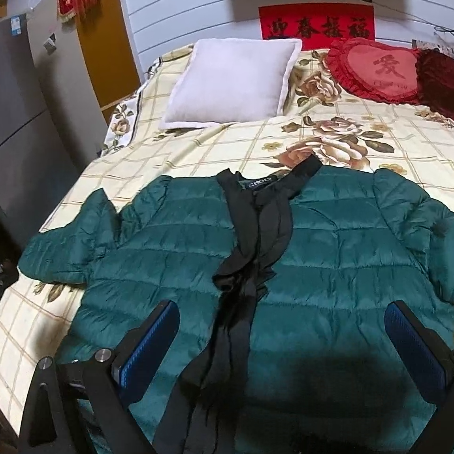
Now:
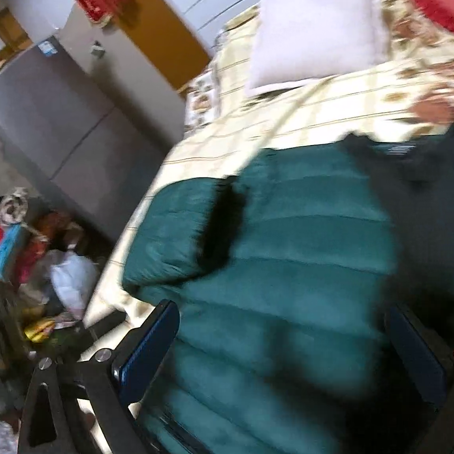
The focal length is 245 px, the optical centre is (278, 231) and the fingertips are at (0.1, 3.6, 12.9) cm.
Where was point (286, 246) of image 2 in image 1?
[167, 242]
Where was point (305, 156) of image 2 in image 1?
[191, 184]
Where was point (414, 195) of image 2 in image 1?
[258, 213]
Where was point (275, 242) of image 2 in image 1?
[159, 239]
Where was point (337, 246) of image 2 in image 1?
[200, 242]
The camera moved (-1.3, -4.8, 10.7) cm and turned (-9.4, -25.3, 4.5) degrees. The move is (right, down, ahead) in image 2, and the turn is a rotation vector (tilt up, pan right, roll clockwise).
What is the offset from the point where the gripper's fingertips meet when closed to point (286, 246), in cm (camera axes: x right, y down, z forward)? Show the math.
In image 1: (167, 242)
Lens distortion: small
Corrected for the turn = (167, 242) rotated by (9.4, 25.3, -4.5) degrees = (281, 206)
Parallax in y = 206 - 246 = -40 px
Pixels from centre = 206 - 231 = -25 px
Depth = (focal length * move down - pixels from centre * move ahead) / parallax = (245 * (-4.8) - (-25) * 10.7) / (-40) = (-1176 - (-267.5)) / (-40) = -908.5 / (-40) = 22.7 cm
Right of the camera = (x - centre x) * depth / focal length = (286 - 278) * 22.7 / 245 = 0.7 cm
Down from the camera = (y - centre y) * depth / focal length = (246 - 231) * 22.7 / 245 = 1.4 cm
Offset = (right, down, depth) - fingertips = (0.7, 1.4, 22.7) - (0.1, 3.6, 12.9) = (0.6, -2.2, 9.8) cm
Would the fingertips close on that exact spot? no
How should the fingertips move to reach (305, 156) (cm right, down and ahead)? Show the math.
In image 1: (191, 184)
Lens distortion: small
Corrected for the turn = (191, 184) rotated by (9.4, 25.3, -4.5) degrees = (297, 147)
Parallax in y = 147 - 156 = -9 px, too small to triangulate
Depth ≈ 29.6 cm
Right of the camera ≈ 3.4 cm
Down from the camera ≈ -9.4 cm
Offset = (right, down, depth) - fingertips = (3.4, -9.4, 29.6) - (0.1, 3.6, 12.9) = (3.3, -13.0, 16.7) cm
Would the fingertips close on that exact spot? no
